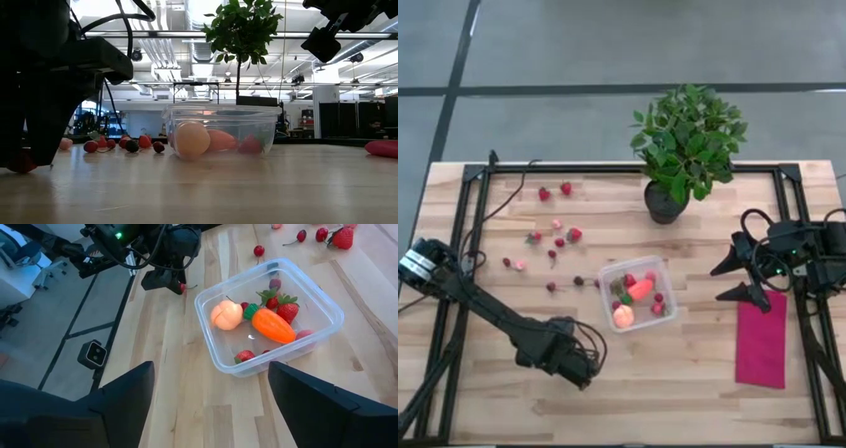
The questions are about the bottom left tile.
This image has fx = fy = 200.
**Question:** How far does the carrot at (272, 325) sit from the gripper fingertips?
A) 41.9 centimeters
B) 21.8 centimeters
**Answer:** B

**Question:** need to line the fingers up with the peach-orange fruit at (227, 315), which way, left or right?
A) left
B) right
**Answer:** B

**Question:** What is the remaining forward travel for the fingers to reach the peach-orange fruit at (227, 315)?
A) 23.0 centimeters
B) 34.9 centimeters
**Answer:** A

